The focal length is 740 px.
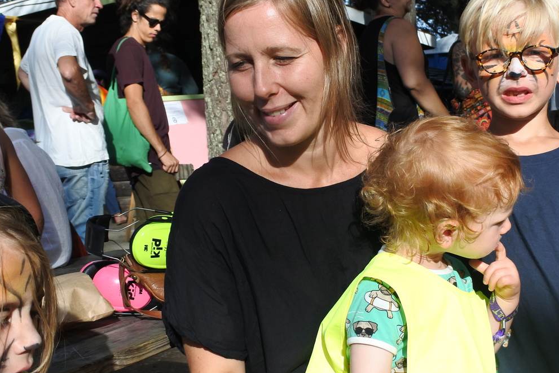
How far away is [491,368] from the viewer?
1.45m

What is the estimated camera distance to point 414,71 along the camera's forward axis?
13.8 feet

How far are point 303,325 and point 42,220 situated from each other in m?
1.83

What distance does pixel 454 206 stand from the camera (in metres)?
1.48

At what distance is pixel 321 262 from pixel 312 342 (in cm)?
19

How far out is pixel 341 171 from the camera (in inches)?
73.0

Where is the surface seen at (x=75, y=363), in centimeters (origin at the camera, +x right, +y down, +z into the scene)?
(-57, 50, 210)

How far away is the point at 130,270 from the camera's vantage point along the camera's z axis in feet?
8.61

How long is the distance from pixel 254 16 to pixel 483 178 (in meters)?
0.65

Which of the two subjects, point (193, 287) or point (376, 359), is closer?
point (376, 359)

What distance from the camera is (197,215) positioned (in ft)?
5.58

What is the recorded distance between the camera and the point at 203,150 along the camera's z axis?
31.6 ft

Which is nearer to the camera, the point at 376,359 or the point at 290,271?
the point at 376,359

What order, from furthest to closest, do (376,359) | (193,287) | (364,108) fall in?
1. (364,108)
2. (193,287)
3. (376,359)

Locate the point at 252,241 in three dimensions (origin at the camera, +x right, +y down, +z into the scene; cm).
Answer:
(-6, 13, 171)

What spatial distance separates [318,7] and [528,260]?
79cm

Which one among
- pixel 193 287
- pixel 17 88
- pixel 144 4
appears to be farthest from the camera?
pixel 17 88

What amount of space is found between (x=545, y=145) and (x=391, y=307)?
2.36 ft

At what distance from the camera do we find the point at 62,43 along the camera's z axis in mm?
4695

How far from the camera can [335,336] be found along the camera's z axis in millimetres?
1512

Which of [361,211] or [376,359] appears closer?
[376,359]

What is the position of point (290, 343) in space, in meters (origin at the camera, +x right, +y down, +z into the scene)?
(0.03, 0.36, 1.66)

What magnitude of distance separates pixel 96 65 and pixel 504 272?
40.6 feet
